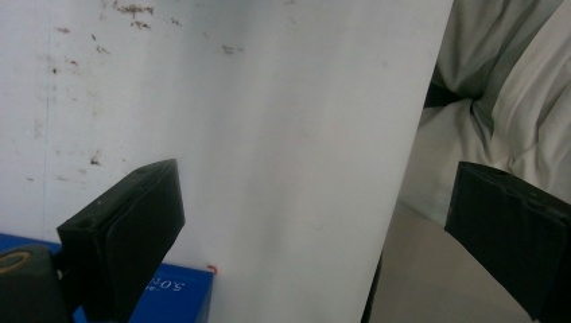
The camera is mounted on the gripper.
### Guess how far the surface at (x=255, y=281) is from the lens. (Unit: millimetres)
262 mm

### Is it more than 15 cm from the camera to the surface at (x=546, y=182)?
yes

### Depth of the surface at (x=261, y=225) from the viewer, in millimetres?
252 mm

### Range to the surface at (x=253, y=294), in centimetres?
26.4 cm

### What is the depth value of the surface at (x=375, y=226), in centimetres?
25.4 cm

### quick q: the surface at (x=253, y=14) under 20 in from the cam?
yes

